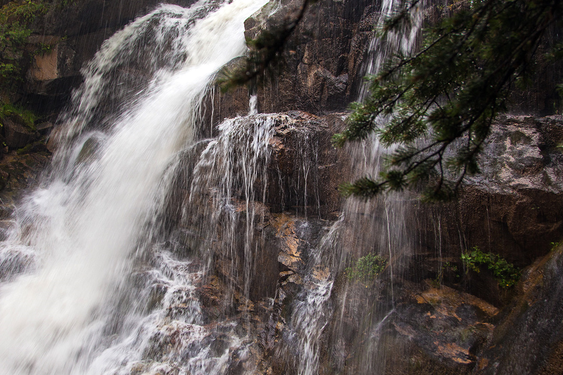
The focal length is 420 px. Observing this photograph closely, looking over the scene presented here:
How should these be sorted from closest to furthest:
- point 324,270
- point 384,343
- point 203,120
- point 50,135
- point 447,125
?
point 447,125 < point 384,343 < point 324,270 < point 203,120 < point 50,135

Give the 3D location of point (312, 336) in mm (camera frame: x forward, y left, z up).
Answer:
(6773, -473, -2413)

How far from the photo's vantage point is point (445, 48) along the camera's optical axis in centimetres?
322

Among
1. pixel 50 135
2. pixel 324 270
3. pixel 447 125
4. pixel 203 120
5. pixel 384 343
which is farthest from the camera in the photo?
pixel 50 135

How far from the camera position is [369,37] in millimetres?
9967

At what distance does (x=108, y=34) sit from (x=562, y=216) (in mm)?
13904

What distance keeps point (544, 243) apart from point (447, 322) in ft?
5.66

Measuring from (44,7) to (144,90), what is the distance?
493 cm

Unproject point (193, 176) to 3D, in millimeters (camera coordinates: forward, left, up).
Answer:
(9045, 1980, 246)

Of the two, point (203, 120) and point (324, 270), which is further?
point (203, 120)

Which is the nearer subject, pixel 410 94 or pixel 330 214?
pixel 410 94

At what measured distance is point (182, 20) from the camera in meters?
14.7

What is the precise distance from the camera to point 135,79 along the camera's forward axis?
13406 mm

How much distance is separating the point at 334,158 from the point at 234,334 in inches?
152

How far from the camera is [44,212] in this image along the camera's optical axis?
33.7 feet

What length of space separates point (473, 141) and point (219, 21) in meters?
13.1

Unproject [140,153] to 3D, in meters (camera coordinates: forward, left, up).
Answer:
(10.57, 3.73, 0.91)

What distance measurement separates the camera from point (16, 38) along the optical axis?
1312cm

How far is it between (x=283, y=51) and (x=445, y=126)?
120 cm

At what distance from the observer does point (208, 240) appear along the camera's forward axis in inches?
335

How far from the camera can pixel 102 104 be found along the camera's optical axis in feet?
43.1

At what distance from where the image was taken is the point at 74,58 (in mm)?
13634

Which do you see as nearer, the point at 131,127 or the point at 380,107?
the point at 380,107
